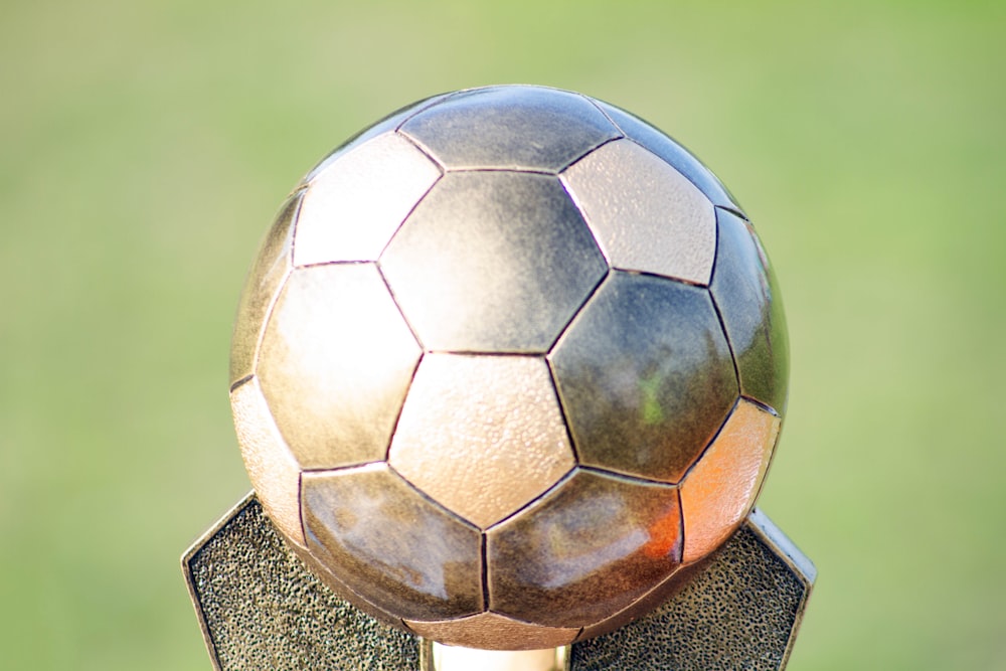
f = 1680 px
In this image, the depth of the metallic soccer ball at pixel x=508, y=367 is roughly 11 inches.
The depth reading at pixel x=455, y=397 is 11 inches.
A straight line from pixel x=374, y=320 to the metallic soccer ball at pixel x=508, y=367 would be 1 inch long.
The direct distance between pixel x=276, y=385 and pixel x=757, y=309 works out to 4 inches.
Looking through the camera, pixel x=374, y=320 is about 12 inches away.
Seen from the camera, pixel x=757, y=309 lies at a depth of 12 inches.
